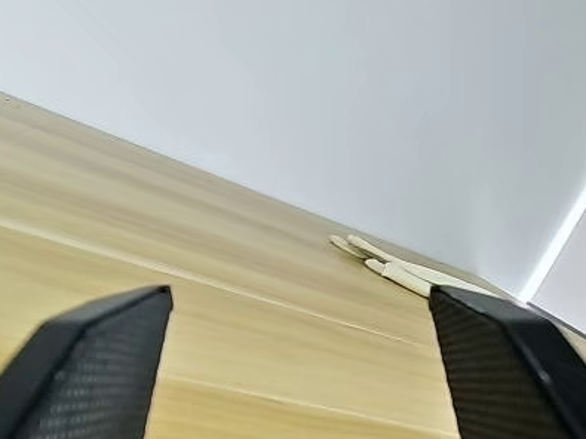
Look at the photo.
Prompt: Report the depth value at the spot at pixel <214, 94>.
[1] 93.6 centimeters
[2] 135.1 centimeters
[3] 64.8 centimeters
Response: 3

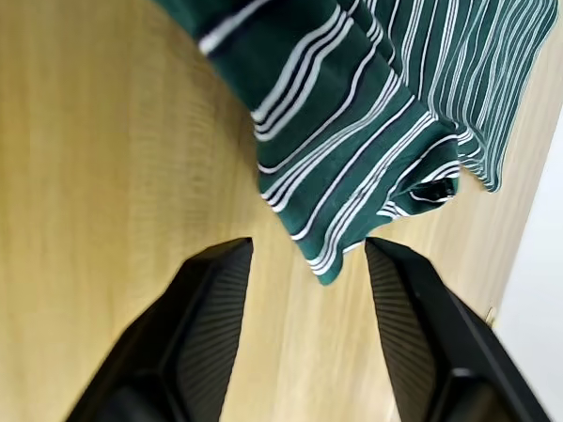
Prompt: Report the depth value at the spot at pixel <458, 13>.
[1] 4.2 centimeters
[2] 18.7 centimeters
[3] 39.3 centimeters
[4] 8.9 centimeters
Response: 2

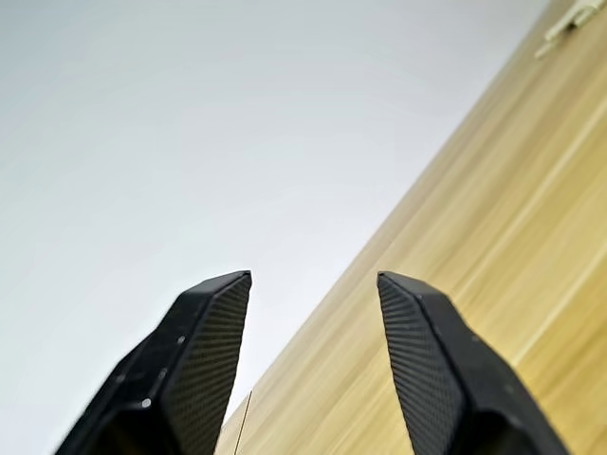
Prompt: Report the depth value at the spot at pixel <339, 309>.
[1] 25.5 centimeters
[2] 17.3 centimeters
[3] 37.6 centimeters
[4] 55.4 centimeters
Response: 4

